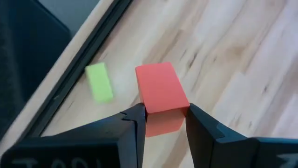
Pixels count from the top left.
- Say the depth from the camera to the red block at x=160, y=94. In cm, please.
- 10.7 centimetres.
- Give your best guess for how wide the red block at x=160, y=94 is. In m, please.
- 0.031 metres.
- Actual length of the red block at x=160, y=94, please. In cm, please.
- 5.5 centimetres.
